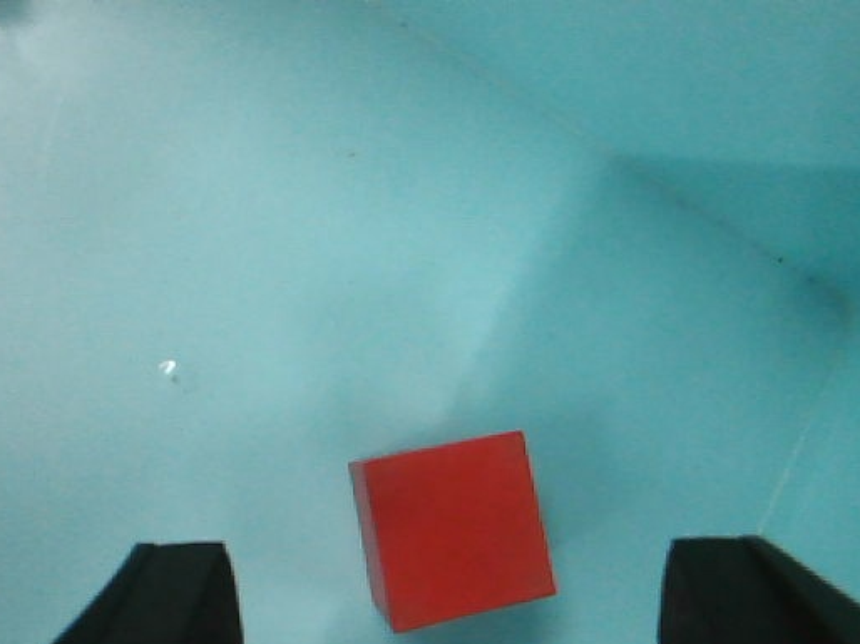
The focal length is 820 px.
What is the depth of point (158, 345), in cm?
20.2
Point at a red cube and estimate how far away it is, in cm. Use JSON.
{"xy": [452, 526], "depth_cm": 17.7}
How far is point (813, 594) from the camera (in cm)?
9.2
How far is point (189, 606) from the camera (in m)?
0.097
